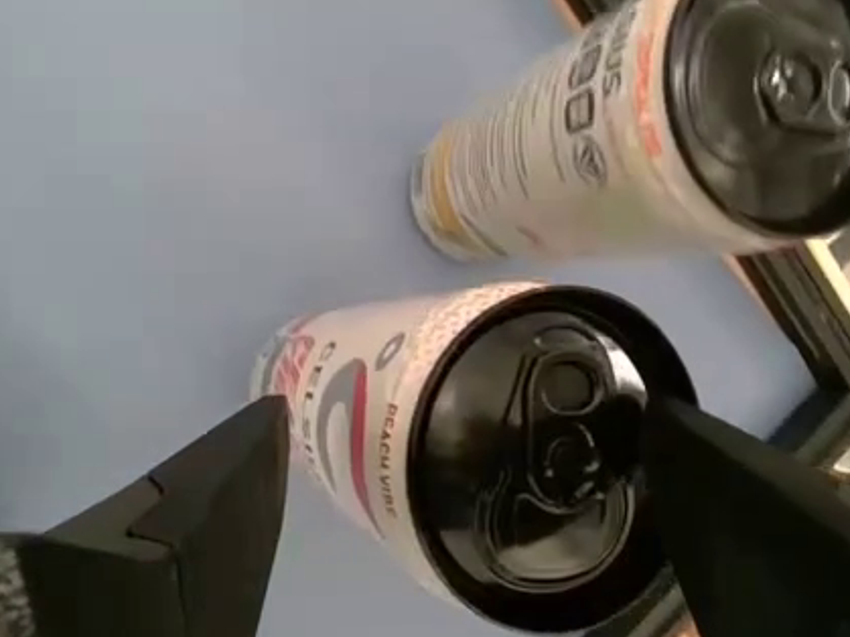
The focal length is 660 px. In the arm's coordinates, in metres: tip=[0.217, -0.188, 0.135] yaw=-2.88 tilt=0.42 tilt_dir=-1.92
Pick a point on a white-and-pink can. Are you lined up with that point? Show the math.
White-and-pink can: pixel (534, 457)
Spot straight below the gripper: (476, 430)
Gap right in the image ≈ 0.004 m
Gap up in the image ≈ -0.002 m
Image right, in the arm's axes = (cos(yaw), sin(yaw)) = (cos(-2.88), sin(-2.88)) = (-0.966, -0.259)
Image up, in the arm's axes = (-sin(yaw), cos(yaw)) = (0.259, -0.966)
Move = gap right * image right + gap up * image up = 0.004 * (-0.966, -0.259) + (-0.002) * (0.259, -0.966) = (-0.004, 0.001) m
Target = tip + move = (0.217, -0.188) + (-0.004, 0.001) = (0.213, -0.187) m
Distance to move = sqrt((-0.004)^2 + 0.001^2) = 0.004 m
Lined up (within 0.02 m)? 0.004 < 0.02, so yes
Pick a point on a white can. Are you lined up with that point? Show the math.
White can: pixel (706, 90)
Spot straight below the gripper: (476, 430)
Gap right in the image ≈ 0.040 m
Gap up in the image ≈ 0.058 m
Image right, in the arm's axes = (cos(yaw), sin(yaw)) = (cos(-2.88), sin(-2.88)) = (-0.966, -0.259)
Image up, in the arm's axes = (-sin(yaw), cos(yaw)) = (0.259, -0.966)
Move = gap right * image right + gap up * image up = 0.040 * (-0.966, -0.259) + 0.058 * (0.259, -0.966) = (-0.024, -0.066) m
Target = tip + move = (0.217, -0.188) + (-0.024, -0.066) = (0.193, -0.254) m
Distance to move = sqrt((-0.024)^2 + (-0.066)^2) = 0.070 m
Lined up (within 0.02 m)? 0.070 >= 0.02, so no
